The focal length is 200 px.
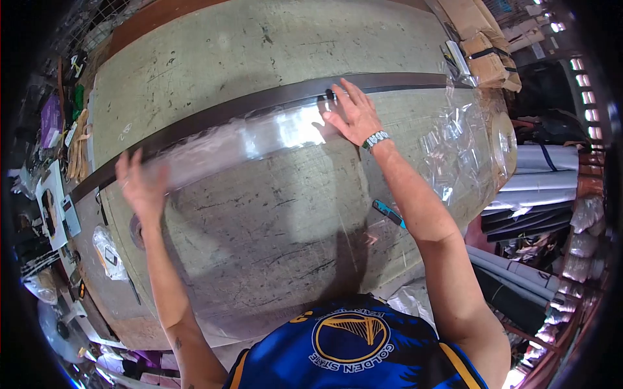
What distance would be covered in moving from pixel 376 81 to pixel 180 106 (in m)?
0.54

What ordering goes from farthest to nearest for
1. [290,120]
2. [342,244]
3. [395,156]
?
[342,244], [290,120], [395,156]

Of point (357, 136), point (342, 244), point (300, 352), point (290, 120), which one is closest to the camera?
point (300, 352)

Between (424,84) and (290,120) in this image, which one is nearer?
(290,120)

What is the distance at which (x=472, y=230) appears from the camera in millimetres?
1883

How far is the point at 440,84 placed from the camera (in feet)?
1.85

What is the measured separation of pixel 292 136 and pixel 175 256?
41.2 cm

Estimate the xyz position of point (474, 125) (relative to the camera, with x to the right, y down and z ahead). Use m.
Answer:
(0.672, -0.281, 0.610)

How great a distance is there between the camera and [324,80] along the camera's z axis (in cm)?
46.1

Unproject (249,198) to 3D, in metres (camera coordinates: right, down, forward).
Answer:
(-0.148, 0.015, 0.432)

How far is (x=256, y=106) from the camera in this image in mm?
418

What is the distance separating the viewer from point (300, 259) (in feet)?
1.55

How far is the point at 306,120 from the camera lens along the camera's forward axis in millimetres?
446

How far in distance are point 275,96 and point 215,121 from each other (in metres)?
0.15

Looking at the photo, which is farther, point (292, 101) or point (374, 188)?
point (374, 188)

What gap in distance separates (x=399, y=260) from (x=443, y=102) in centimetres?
58.5

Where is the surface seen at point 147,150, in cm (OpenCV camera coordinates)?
(-40.7, -10.1, 35.0)

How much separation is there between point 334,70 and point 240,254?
0.52 metres

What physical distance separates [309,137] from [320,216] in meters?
0.19

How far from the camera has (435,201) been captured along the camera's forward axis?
0.981 ft

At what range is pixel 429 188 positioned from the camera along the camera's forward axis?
314 mm

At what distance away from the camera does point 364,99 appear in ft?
1.32

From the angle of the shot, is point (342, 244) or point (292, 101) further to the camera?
point (342, 244)
